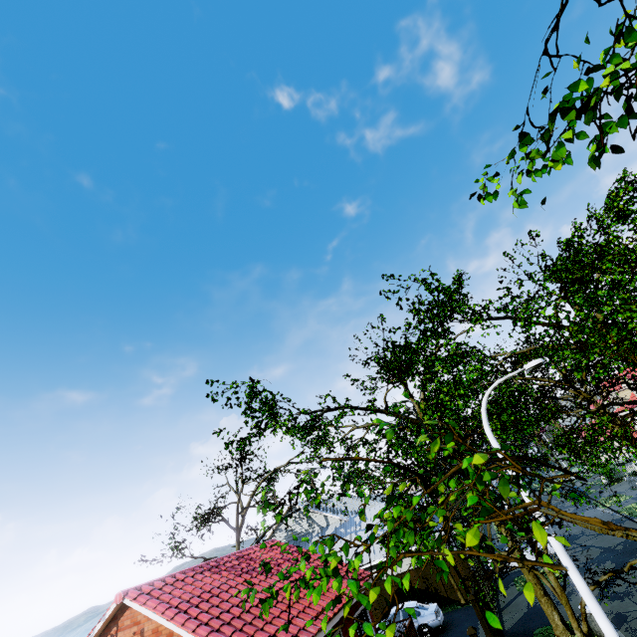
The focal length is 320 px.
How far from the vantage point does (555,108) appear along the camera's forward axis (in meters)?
2.55

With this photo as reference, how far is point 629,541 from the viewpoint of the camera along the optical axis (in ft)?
66.1

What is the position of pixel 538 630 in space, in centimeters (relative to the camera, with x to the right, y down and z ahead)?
(989, 1400, 1429)

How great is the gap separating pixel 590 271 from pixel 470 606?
20532mm

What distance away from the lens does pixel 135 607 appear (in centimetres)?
1100

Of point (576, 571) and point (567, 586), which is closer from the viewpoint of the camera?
point (576, 571)

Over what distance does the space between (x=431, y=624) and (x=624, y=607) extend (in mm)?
8975

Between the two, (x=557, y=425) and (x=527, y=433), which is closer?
(x=527, y=433)

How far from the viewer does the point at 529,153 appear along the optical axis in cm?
297

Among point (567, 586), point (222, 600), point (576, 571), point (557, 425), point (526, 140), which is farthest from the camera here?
point (557, 425)

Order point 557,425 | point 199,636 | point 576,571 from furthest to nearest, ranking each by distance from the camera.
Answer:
point 557,425, point 199,636, point 576,571

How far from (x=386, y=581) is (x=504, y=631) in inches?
766

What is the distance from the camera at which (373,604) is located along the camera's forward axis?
22312mm

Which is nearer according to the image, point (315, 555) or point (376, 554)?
point (315, 555)

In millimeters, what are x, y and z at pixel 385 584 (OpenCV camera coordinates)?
(626, 2482, 2969)

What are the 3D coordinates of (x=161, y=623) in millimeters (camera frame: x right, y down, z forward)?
(-5133, 9990, 10430)

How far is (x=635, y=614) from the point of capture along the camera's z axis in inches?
509

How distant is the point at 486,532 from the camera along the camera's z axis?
3909cm

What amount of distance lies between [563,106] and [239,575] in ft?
60.6

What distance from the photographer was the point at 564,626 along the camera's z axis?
1306 cm

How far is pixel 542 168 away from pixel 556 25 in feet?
5.79

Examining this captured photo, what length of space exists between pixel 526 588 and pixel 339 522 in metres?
31.8

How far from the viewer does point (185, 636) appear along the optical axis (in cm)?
998
